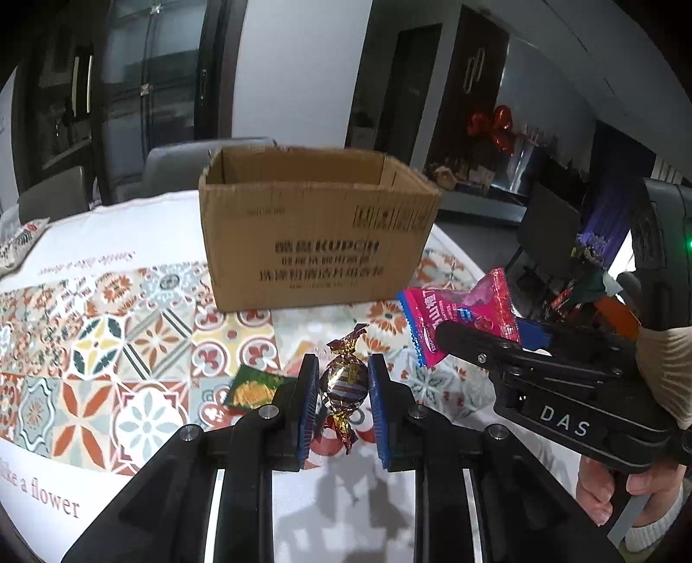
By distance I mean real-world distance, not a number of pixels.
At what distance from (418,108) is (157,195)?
2.685 m

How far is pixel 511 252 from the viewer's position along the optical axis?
2266mm

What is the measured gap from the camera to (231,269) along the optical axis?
239mm

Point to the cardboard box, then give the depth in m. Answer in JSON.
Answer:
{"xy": [318, 230], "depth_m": 0.234}

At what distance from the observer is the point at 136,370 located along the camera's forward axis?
20.2cm

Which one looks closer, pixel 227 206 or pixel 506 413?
pixel 506 413

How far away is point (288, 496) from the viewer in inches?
6.20

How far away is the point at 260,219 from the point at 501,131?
287.8 cm

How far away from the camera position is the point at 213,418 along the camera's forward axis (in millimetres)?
193

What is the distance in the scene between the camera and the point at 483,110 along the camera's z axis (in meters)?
1.860

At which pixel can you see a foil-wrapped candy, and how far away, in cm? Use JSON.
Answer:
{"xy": [344, 386], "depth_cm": 11.4}

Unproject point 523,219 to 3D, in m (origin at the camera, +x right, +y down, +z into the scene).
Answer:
(1.075, -0.445, 1.278)

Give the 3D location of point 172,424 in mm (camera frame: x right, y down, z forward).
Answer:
(-149, 113, 177)

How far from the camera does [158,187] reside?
1.667 feet

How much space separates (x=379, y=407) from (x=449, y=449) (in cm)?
3.1

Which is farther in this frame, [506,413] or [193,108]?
[193,108]

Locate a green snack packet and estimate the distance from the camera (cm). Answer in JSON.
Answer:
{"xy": [255, 390], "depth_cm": 20.6}

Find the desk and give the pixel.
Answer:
(108, 243)

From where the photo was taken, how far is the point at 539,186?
1034mm

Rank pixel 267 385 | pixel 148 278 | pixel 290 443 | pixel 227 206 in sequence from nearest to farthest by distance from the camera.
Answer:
1. pixel 290 443
2. pixel 227 206
3. pixel 267 385
4. pixel 148 278

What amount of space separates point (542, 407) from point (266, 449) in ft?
0.297
